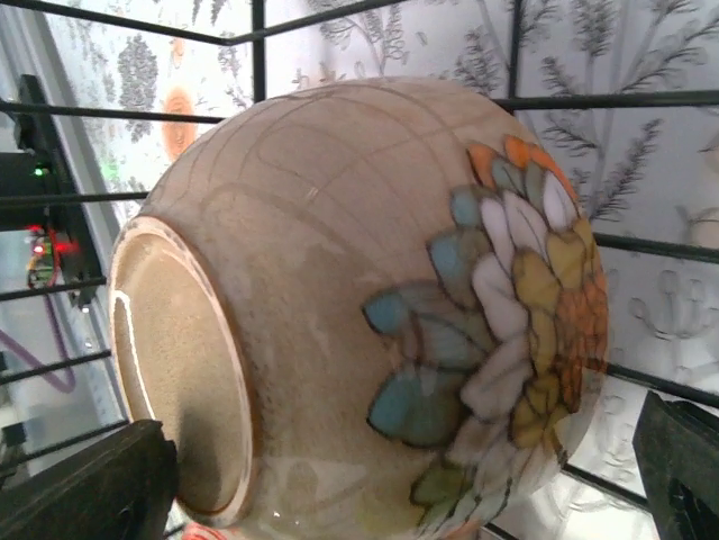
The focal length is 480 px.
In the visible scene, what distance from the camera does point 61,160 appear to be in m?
0.407

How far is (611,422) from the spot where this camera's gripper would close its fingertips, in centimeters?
6.0

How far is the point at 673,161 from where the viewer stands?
100mm

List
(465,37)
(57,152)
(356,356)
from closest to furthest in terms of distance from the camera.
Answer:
(356,356) < (465,37) < (57,152)

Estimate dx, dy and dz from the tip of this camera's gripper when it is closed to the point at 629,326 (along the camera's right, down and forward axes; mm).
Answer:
(56, -21, 17)

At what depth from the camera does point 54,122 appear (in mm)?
414

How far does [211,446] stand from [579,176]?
3.97 inches

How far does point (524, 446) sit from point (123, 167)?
329 mm

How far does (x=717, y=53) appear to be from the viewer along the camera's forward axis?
0.092 m

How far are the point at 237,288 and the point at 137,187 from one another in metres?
0.283

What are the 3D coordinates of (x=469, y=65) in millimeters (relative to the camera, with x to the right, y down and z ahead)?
(31, -57, 134)

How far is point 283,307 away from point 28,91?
47.6 cm

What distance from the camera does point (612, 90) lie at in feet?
0.352

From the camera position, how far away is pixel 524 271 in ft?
0.255

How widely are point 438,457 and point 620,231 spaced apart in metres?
0.074

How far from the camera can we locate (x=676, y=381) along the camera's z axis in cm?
10.6

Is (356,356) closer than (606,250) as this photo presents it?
Yes

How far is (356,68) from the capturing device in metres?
0.165

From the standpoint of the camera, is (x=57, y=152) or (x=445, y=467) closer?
(x=445, y=467)

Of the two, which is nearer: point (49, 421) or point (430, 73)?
point (430, 73)

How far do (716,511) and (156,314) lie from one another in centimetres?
10.0

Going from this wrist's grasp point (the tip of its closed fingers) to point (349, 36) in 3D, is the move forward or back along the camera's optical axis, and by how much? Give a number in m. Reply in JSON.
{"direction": "forward", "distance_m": 0.071}

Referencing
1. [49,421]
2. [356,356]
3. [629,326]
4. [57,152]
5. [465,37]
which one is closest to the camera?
[356,356]

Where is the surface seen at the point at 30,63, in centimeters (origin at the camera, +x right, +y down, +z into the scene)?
(-28.8, -18.1, 44.4)

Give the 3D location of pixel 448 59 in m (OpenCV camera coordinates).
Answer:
(0.026, -0.061, 0.138)

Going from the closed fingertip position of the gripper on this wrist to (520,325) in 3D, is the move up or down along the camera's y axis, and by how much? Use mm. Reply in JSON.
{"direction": "up", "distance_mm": 26}

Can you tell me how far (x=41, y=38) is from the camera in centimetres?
42.1
